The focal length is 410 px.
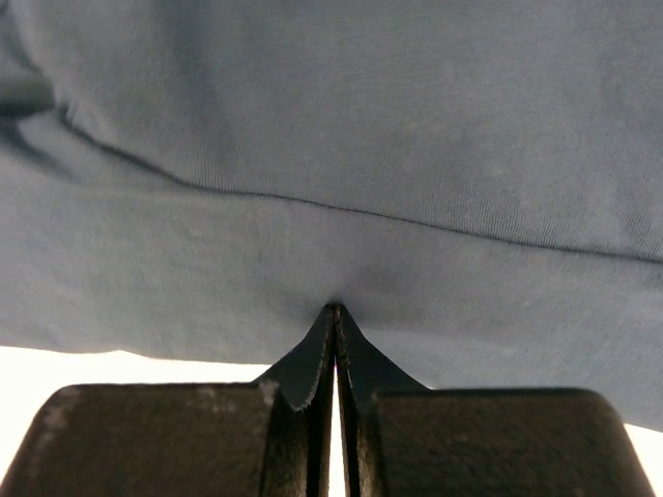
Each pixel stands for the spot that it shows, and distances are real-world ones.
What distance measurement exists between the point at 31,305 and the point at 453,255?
154 mm

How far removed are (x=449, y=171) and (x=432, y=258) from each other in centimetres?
2.8

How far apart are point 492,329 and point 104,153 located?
13.1cm

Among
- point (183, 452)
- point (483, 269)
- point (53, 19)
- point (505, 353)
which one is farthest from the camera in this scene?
point (505, 353)

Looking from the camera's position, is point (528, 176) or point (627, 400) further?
point (627, 400)

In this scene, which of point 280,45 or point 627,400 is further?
point 627,400

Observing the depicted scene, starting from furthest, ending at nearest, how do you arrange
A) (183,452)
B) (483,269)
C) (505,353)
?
(505,353)
(483,269)
(183,452)

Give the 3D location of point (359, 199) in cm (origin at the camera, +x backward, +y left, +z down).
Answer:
(-11.4, -0.6, -1.6)

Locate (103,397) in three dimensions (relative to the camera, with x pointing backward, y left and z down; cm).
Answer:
(-3.4, 2.0, 1.2)

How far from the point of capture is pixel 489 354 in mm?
145

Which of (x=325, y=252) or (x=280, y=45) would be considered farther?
(x=325, y=252)

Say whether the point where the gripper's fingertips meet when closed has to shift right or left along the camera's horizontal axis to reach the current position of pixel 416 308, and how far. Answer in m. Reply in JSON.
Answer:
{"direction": "right", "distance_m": 0.027}

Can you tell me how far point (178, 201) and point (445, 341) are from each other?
0.099 m

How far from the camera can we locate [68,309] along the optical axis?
0.150m

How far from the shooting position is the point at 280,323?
149 millimetres

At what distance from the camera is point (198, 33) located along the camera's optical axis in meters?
0.094

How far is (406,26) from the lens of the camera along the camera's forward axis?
0.092 meters

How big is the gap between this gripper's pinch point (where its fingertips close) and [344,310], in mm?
10

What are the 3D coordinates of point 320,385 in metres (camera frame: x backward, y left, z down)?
(-0.080, 0.004, 0.026)

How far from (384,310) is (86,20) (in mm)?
112

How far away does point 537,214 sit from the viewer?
111 millimetres

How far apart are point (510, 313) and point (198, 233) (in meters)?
0.103

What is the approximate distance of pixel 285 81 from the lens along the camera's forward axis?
0.101 metres

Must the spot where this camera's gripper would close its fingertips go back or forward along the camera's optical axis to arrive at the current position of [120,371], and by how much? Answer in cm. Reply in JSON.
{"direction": "forward", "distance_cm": 3.0}

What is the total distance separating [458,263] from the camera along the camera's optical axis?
0.407 ft

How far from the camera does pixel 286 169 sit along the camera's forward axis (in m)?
0.111

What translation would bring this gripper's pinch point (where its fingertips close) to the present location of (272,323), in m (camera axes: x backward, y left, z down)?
(0.000, 0.023, 0.007)
